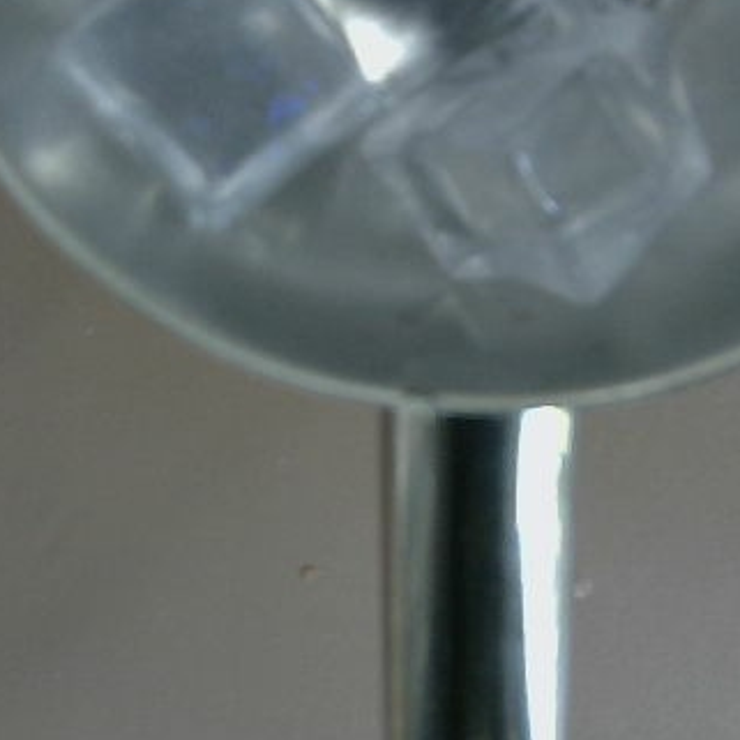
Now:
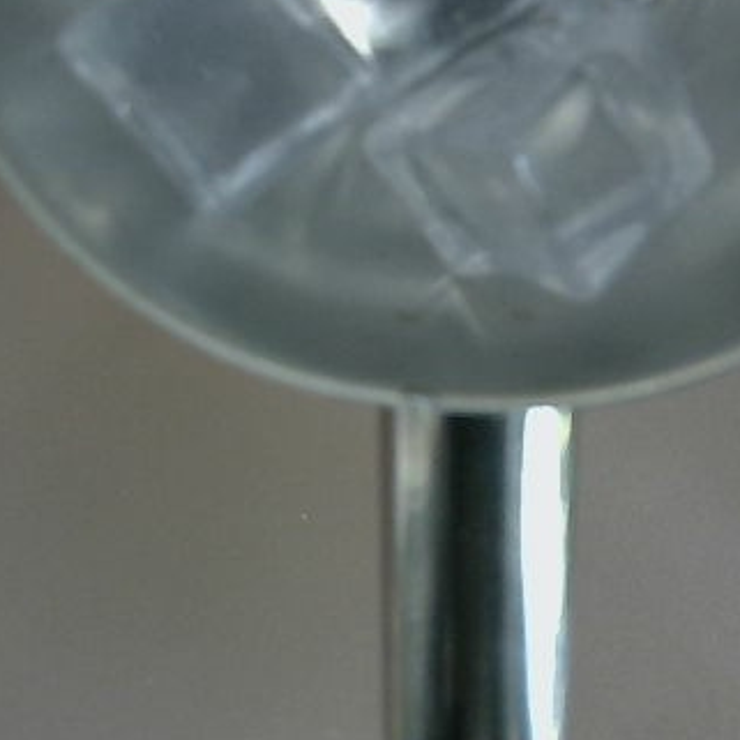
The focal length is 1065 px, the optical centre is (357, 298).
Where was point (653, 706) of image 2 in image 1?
out of view
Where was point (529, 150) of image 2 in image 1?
moved
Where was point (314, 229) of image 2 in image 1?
moved
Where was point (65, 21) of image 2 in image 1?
moved
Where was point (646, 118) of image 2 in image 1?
moved
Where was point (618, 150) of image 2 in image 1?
moved
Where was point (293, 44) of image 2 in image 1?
moved
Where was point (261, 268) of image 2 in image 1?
moved
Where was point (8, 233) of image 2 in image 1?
out of view
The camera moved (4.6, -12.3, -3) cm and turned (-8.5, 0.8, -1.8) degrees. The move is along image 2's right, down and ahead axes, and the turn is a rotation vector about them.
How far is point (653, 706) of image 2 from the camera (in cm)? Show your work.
In image 1: out of view, so can't triangulate
Estimated depth ≈ 34.7 cm
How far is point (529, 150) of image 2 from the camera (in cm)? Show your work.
In image 1: it moved, so can't triangulate
Estimated depth ≈ 12.8 cm
